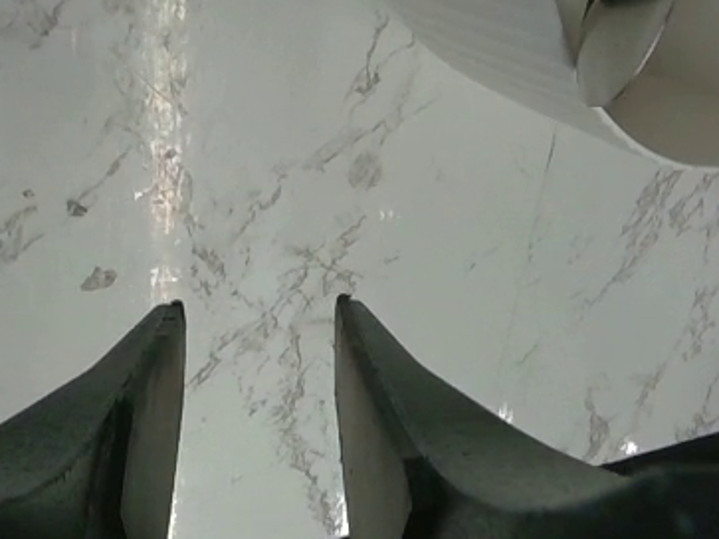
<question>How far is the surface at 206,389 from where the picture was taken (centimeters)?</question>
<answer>27.0 centimeters.</answer>
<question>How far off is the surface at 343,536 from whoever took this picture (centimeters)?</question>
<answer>34.1 centimeters.</answer>
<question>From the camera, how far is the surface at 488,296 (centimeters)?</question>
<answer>31.6 centimeters.</answer>
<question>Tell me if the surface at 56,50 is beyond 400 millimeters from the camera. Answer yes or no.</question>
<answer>No.</answer>
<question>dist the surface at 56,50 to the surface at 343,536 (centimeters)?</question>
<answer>23.7 centimeters.</answer>
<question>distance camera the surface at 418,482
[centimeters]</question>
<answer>7.3 centimeters.</answer>
